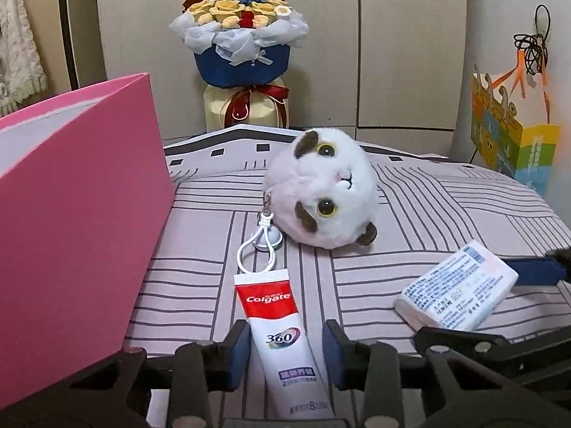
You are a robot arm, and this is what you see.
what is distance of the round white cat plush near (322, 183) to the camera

About 17.8 centimetres

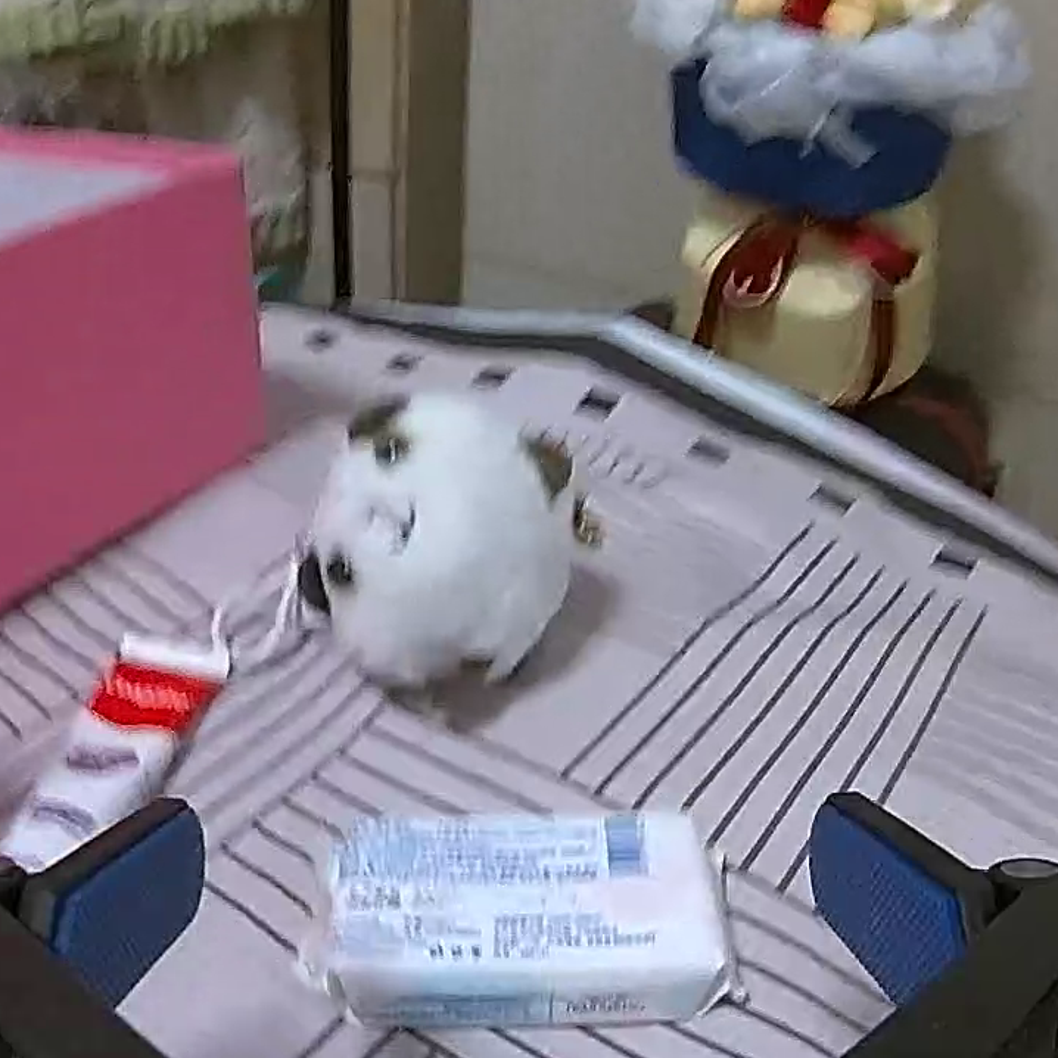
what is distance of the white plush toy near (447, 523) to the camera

About 26.2 centimetres

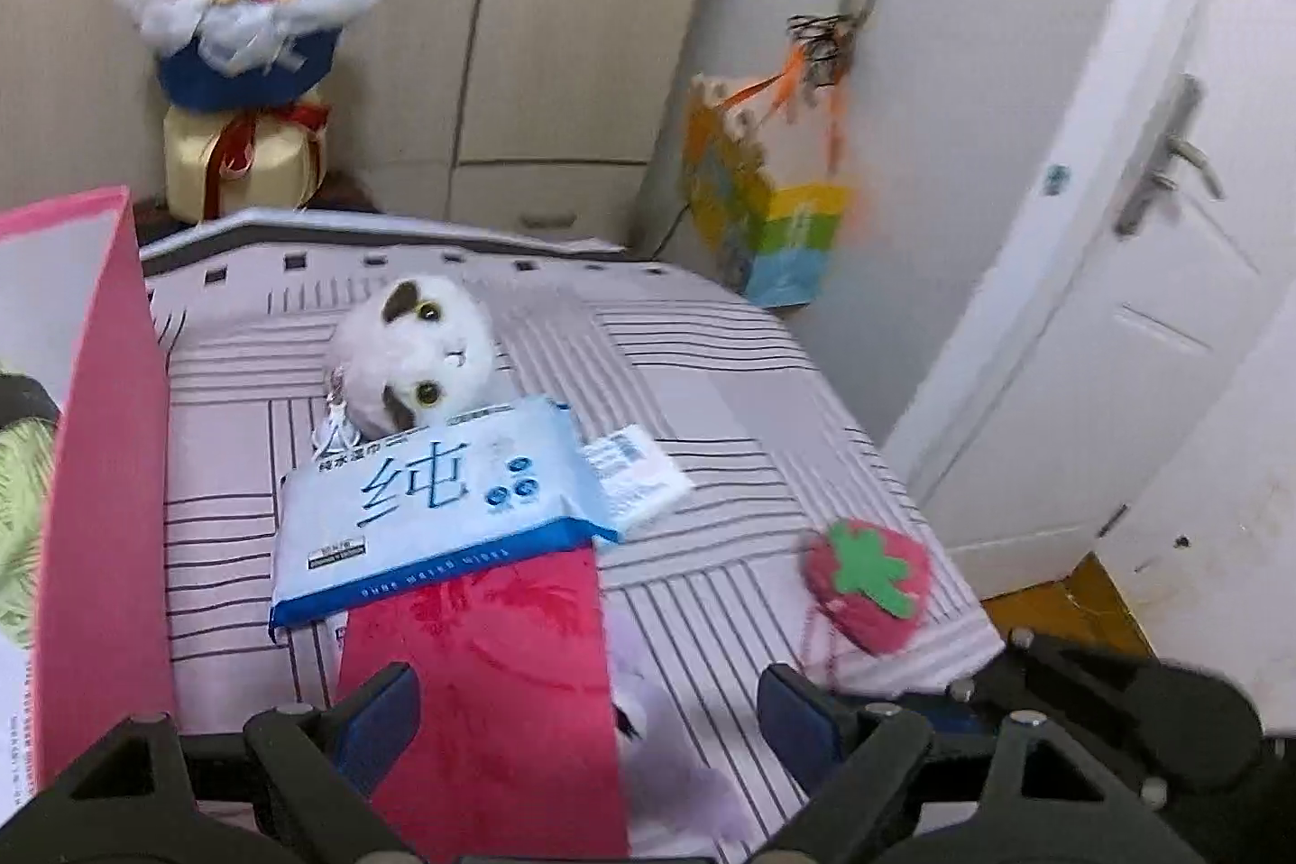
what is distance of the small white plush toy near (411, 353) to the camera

About 25.1 centimetres

